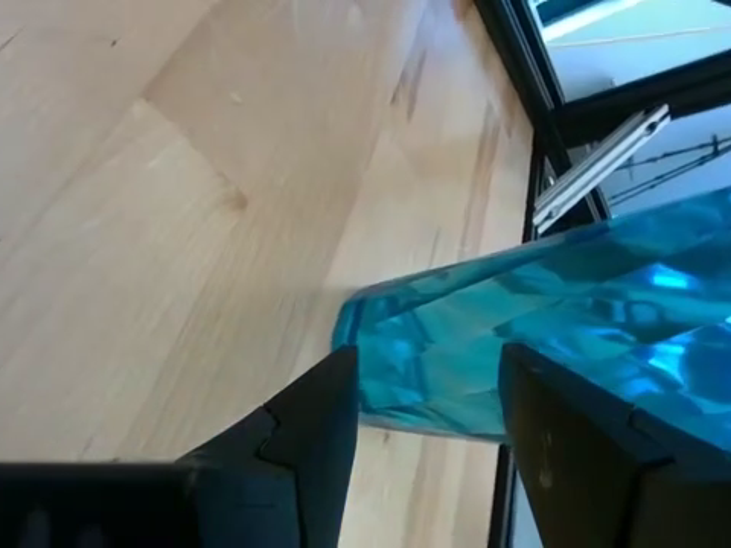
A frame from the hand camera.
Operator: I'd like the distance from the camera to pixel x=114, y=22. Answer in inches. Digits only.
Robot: 5.8
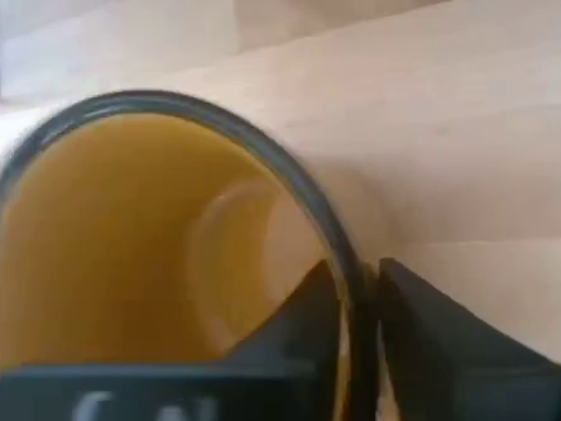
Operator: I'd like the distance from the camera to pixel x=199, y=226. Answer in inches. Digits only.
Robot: 6.8
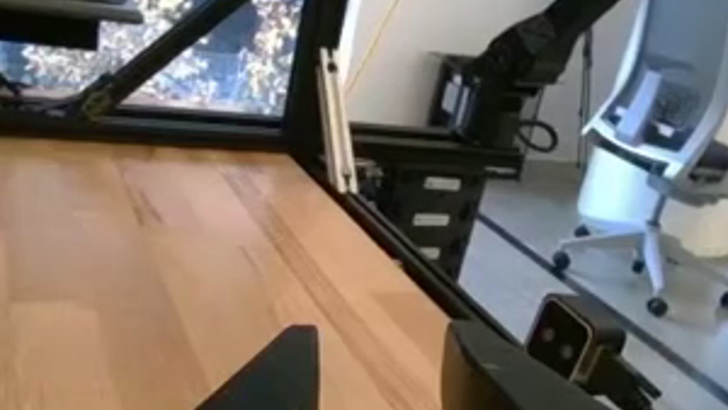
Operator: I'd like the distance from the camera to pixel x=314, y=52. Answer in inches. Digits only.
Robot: 31.0
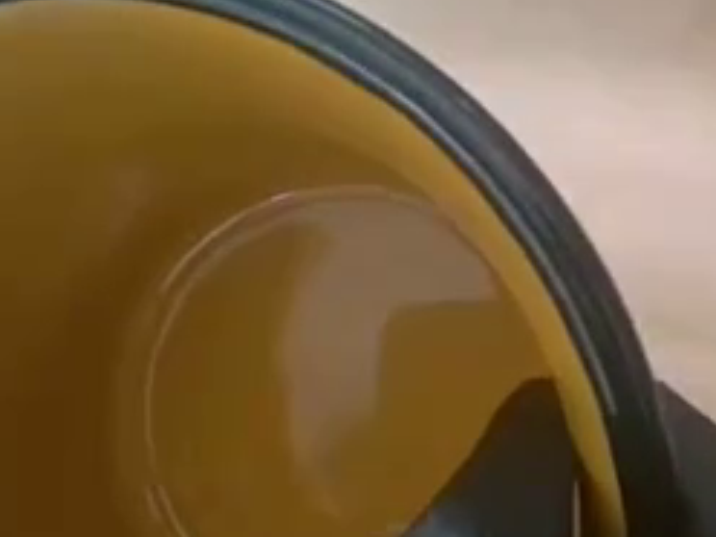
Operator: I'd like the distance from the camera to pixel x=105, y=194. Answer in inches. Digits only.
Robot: 5.3
